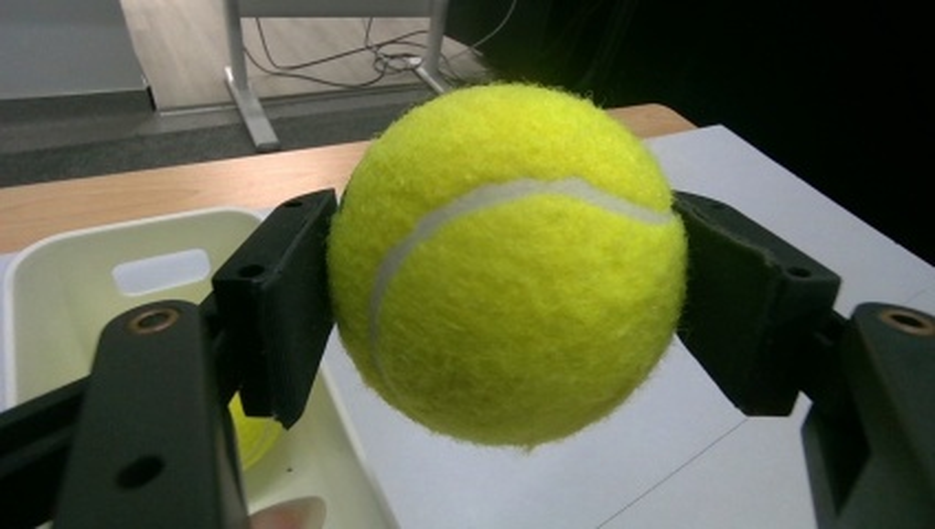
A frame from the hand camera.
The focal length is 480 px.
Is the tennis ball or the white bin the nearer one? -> The tennis ball
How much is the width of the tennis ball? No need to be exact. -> 7 cm
